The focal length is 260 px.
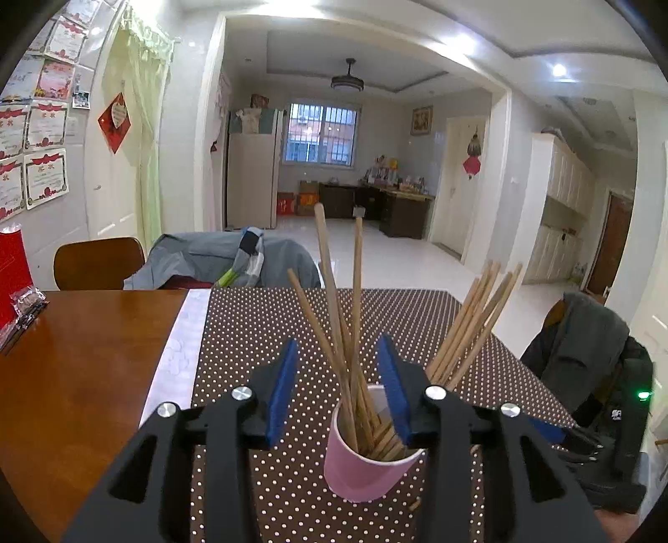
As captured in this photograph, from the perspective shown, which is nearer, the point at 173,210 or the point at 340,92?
the point at 173,210

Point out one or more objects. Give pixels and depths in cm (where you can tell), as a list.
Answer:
- red bag (13, 276)
- dotted brown tablecloth (267, 330): 42.5 cm
- pink cup (368, 468): 14.3 cm

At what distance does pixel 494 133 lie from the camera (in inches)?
87.54

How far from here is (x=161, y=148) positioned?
1503 millimetres

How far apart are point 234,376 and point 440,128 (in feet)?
13.897

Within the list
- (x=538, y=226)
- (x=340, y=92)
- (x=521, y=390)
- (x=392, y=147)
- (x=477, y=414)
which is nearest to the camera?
(x=477, y=414)

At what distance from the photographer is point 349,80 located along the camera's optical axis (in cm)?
267.0

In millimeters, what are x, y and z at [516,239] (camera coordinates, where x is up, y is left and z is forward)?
(501, -2313, 2684)

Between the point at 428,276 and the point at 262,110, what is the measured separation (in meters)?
2.978

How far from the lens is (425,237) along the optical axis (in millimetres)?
3840

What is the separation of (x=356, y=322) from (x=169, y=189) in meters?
2.153

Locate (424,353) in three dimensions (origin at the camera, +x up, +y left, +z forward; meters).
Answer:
(-0.128, -0.153, 0.413)

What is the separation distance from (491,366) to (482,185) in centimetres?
296.2

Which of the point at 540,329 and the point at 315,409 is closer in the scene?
the point at 315,409

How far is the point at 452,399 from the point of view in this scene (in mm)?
63

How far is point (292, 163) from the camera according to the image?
4.270 m

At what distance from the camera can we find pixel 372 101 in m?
3.997

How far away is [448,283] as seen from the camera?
246.4 centimetres
